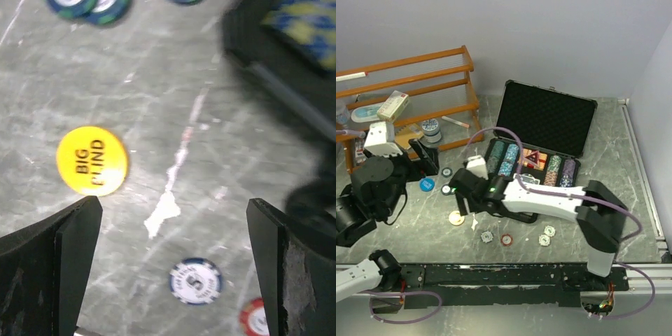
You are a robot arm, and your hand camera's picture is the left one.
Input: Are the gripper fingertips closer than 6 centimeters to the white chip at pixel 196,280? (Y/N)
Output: N
